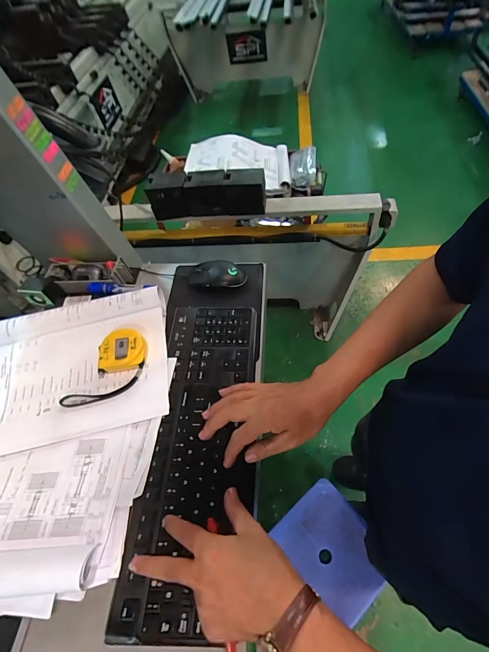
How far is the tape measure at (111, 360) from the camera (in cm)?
51.5
